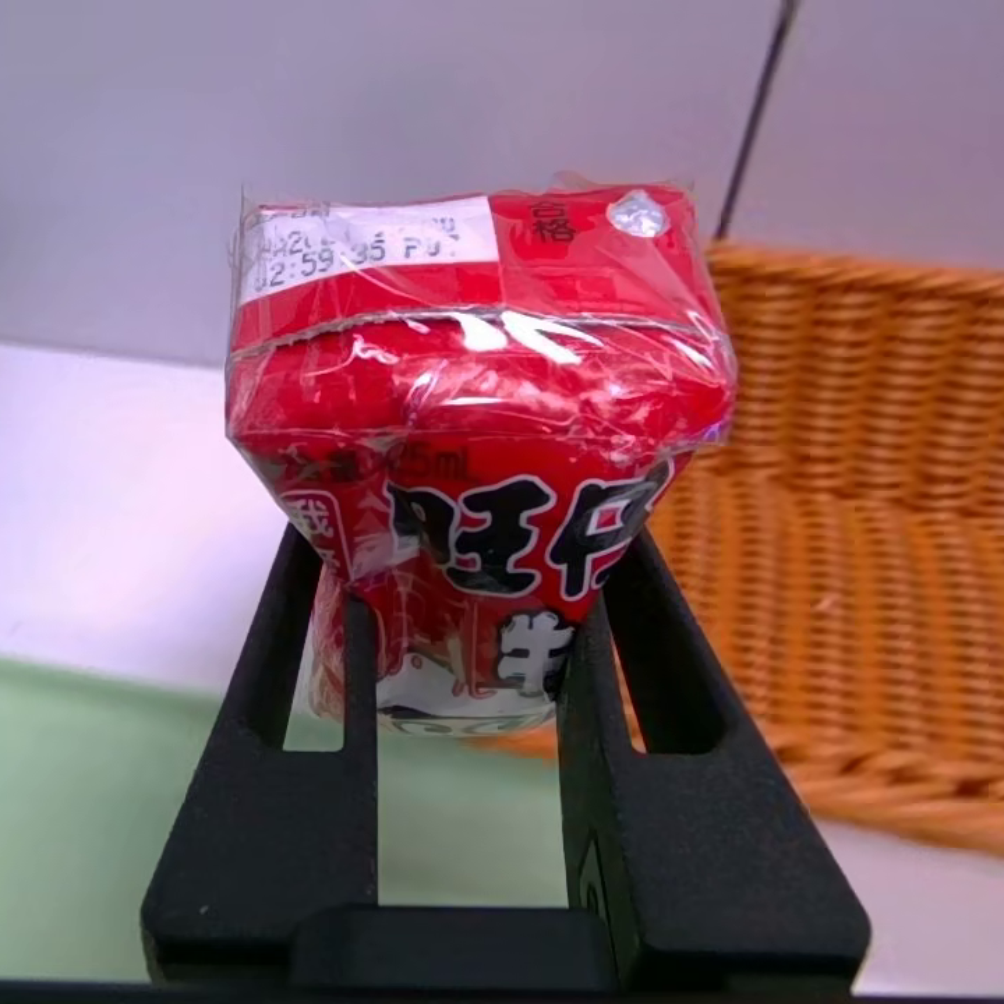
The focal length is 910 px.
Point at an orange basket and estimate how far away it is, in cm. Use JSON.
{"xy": [976, 557], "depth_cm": 32.0}
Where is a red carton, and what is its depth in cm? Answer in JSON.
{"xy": [477, 420], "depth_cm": 7.9}
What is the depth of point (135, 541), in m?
0.350
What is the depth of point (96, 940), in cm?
25.3
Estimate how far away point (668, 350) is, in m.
0.081
